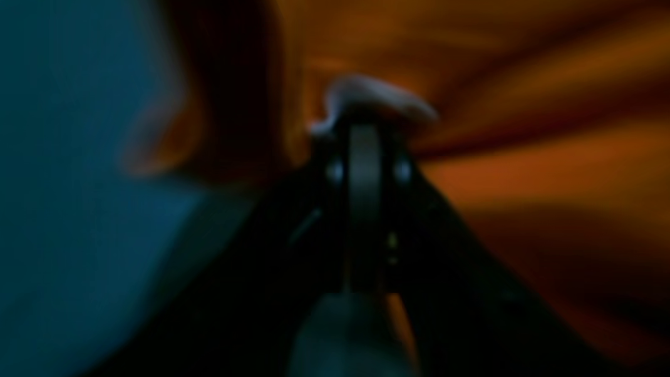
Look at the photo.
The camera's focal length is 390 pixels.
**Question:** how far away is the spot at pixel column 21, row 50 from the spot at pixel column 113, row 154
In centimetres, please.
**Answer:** Just about 7.0 cm.

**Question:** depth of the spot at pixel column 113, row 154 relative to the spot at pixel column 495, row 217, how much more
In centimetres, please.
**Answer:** Just about 4.3 cm.

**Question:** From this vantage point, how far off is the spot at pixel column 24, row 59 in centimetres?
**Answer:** Depth: 18.6 cm.

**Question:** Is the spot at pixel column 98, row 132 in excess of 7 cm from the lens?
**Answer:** yep

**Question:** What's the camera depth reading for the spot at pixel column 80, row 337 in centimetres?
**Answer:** It's 18.2 cm away.

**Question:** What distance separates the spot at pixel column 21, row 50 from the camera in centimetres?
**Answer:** Roughly 18.7 cm from the viewpoint.

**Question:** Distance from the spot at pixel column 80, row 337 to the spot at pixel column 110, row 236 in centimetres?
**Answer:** Looks like 4.9 cm.

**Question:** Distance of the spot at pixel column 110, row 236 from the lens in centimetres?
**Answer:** 17.6 cm.

